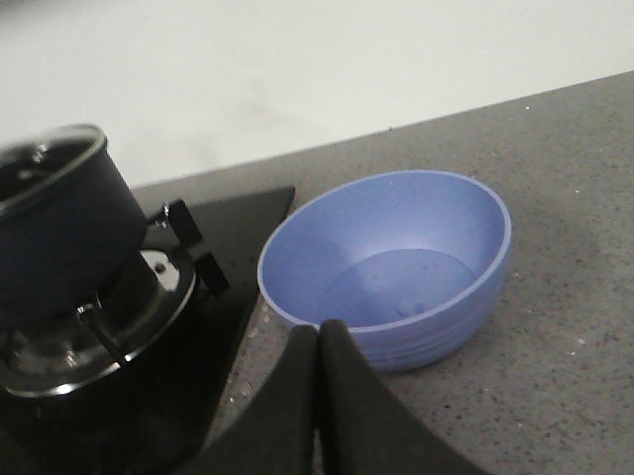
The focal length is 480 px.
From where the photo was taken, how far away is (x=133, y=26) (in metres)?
0.567

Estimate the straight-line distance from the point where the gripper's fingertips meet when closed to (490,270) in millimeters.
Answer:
140

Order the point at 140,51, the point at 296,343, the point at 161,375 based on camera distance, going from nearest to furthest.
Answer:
the point at 296,343 → the point at 161,375 → the point at 140,51

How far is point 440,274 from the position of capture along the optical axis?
32.0cm

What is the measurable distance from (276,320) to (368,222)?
100 mm

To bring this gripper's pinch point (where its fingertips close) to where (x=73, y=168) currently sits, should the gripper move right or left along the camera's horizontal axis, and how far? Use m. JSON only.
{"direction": "left", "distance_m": 0.161}

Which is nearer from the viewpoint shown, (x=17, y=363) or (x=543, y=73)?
(x=17, y=363)

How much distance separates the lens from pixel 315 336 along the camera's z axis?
10.4 cm

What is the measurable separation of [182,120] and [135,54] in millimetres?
91

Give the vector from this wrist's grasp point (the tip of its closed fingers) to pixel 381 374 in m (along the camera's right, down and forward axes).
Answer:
(0.036, 0.057, 0.175)

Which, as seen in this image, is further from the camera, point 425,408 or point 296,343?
point 425,408

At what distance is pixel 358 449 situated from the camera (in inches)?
2.57

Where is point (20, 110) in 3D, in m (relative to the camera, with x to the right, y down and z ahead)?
(-0.399, -0.155, 0.649)

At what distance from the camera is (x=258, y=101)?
59.8cm

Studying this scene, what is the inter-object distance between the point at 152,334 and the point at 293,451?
0.335m

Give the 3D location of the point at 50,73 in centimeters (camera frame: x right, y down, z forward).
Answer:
(-34.0, -19.3, 61.4)

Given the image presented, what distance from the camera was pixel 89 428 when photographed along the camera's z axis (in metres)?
0.318

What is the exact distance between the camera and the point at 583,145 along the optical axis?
425 millimetres

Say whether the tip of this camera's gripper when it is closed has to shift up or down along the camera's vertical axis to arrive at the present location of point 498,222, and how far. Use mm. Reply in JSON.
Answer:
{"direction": "up", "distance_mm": 35}

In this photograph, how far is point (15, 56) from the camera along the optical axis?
60.7cm

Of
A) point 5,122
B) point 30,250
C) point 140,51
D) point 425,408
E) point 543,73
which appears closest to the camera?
point 425,408

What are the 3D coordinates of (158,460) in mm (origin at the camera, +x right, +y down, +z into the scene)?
(-93, 135, 282)

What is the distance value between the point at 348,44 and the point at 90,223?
0.350 m

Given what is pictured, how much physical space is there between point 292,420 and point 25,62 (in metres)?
0.690

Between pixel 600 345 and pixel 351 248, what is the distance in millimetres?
162

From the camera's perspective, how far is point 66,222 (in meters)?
0.316

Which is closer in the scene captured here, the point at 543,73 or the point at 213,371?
the point at 213,371
